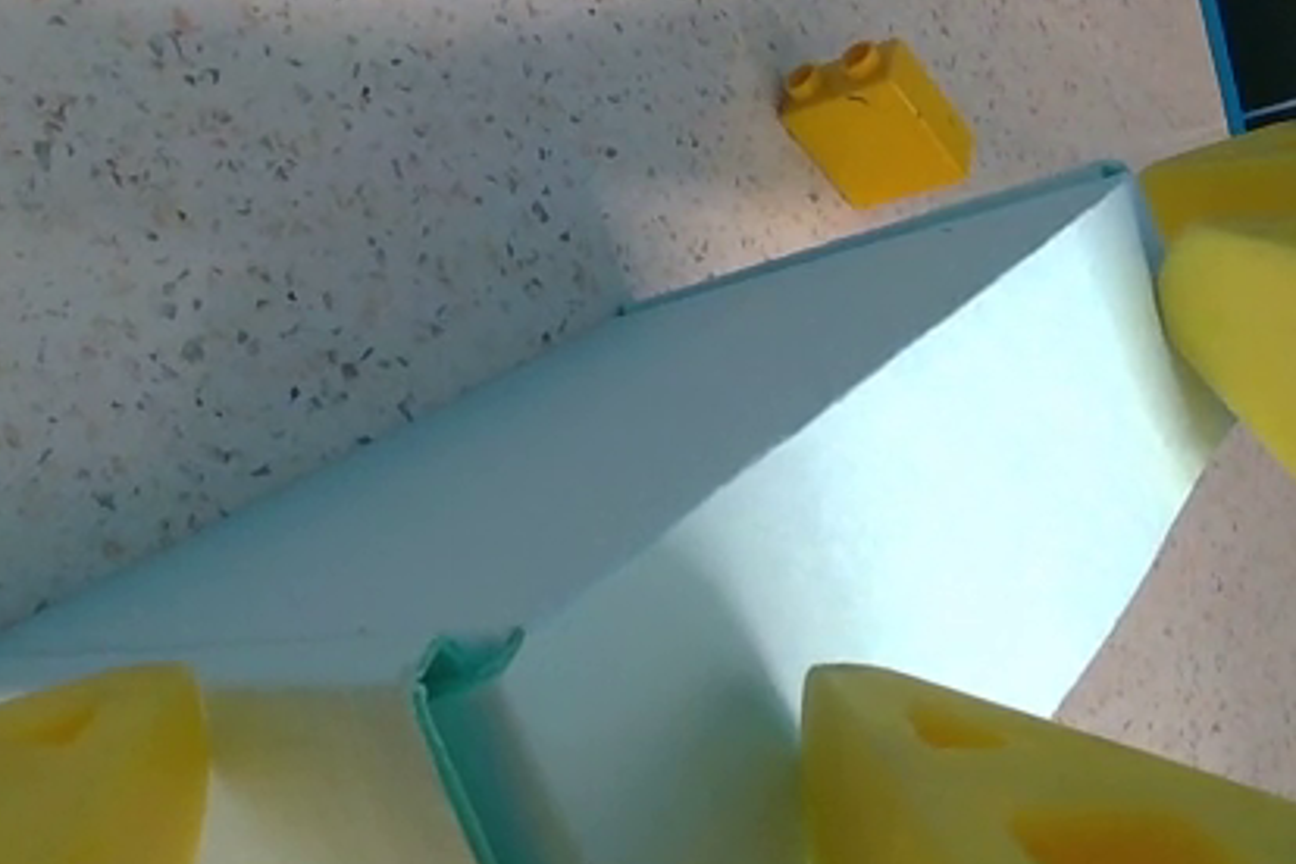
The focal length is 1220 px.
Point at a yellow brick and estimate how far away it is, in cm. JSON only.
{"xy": [871, 123], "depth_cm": 29.9}
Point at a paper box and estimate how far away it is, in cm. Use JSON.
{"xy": [727, 505], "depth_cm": 10.2}
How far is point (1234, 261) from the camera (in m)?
0.16
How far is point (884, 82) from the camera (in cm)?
28.8
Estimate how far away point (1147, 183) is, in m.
0.20
